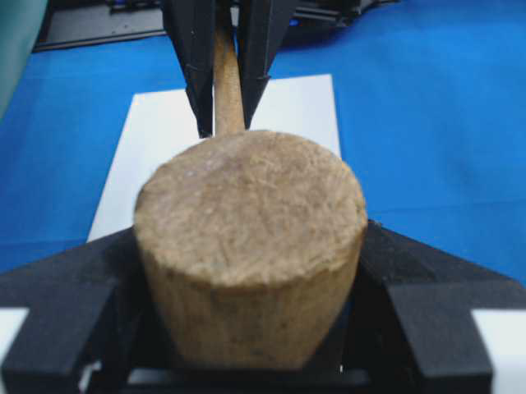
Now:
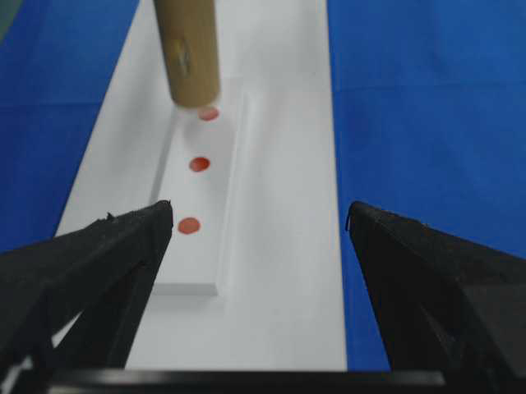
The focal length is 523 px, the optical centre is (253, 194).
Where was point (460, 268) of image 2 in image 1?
on the gripper
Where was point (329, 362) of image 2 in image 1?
out of view
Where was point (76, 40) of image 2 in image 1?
[64, 148]
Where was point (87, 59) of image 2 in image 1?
[76, 171]
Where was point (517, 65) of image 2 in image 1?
out of view
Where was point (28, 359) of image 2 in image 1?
on the gripper
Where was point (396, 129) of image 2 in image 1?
hidden
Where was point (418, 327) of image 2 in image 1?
on the gripper
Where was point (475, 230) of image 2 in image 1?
out of view
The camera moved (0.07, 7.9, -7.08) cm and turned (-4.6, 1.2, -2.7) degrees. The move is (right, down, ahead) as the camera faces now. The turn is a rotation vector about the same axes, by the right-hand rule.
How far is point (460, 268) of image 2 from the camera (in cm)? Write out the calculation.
Same point in image 1: it moves with the camera, so can't triangulate
Depth ~ 10.1 cm
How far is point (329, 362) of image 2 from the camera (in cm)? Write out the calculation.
Same point in image 1: out of view, so can't triangulate
Depth ~ 33.5 cm
